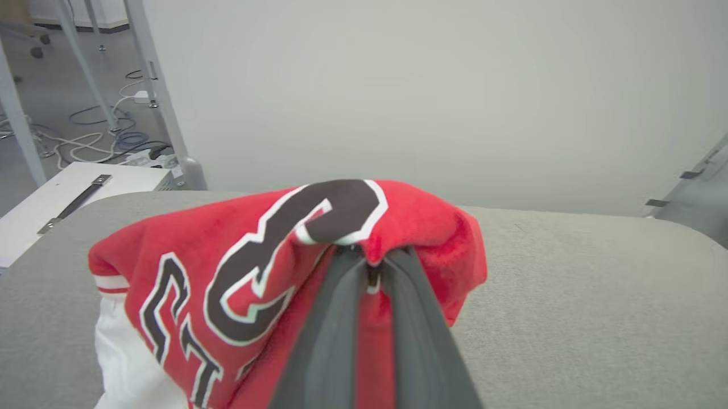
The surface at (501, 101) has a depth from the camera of 52.9 centimetres.
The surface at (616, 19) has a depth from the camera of 43.0 centimetres.
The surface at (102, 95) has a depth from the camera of 104.2 centimetres.
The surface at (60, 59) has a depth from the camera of 162.4 centimetres.
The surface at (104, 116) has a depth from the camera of 119.3 centimetres.
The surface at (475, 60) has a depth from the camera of 48.2 centimetres.
